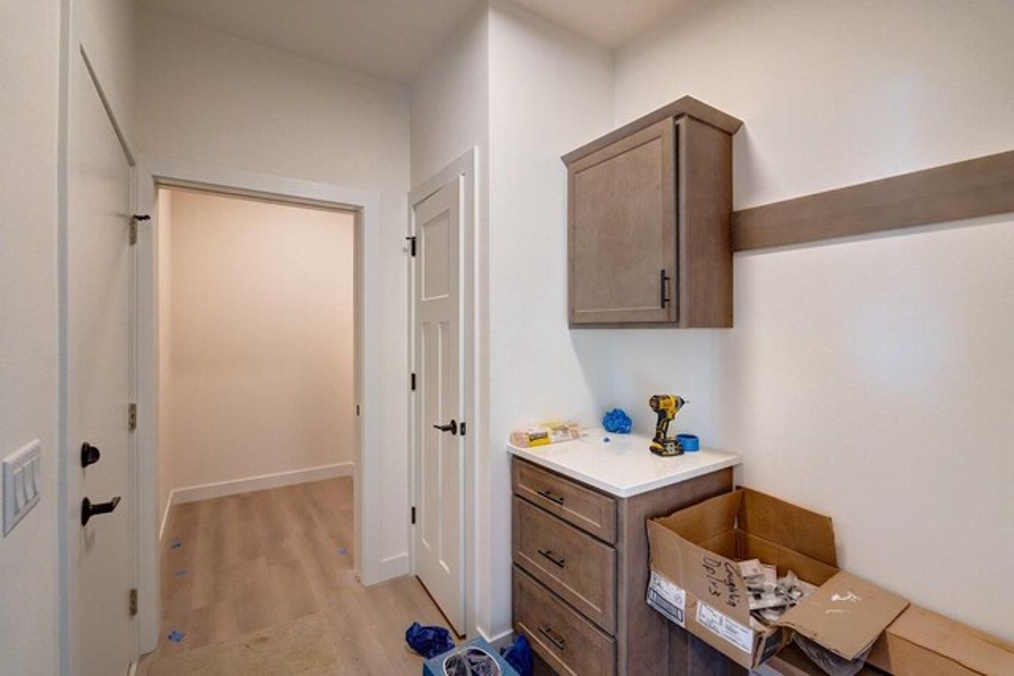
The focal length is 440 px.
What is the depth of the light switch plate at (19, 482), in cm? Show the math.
Opposite edges: (38, 439), (5, 537)
True span ≈ 17.7 cm
Span in pixels = √((38 − 5)² + (537 − 439)²) = 103 px
Depth = focal length × true span ÷ span in pixels = 440 × 17.7 ÷ 103 = 75.6 cm
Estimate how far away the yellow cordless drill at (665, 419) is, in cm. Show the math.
Opposite edges: (667, 394), (667, 456)
True span ≈ 24.3 cm
Span in pixels = 456 − 394 = 62 px
Depth = focal length × true span ÷ span in pixels = 440 × 24.3 ÷ 62 = 172.5 cm
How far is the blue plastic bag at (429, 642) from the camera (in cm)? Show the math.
Opposite edges: (405, 640), (454, 640)
True span ≈ 21.2 cm
Span in pixels = 454 − 405 = 49 px
Depth = focal length × true span ÷ span in pixels = 440 × 21.2 ÷ 49 = 190.4 cm
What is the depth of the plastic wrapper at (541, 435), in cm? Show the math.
Opposite edges: (510, 441), (580, 427)
True span ≈ 31.1 cm
Span in pixels = √((580 − 510)² + (441 − 427)²) = 71 px
Depth = focal length × true span ÷ span in pixels = 440 × 31.1 ÷ 71 = 192.7 cm
